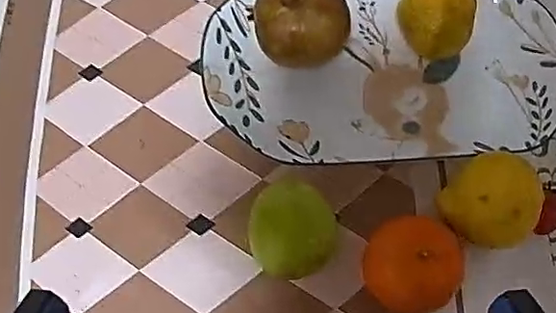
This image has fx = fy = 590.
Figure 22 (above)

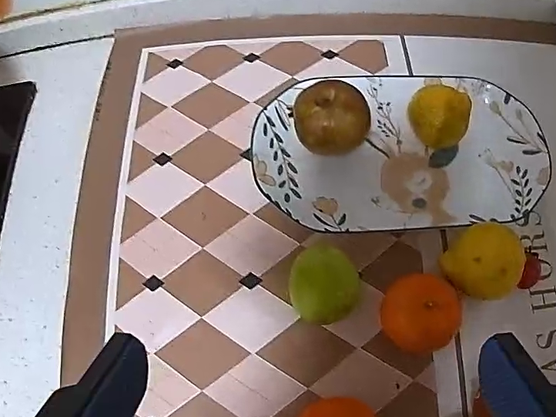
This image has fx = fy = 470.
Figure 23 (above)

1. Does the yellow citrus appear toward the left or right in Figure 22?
right
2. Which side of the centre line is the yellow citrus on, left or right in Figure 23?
right
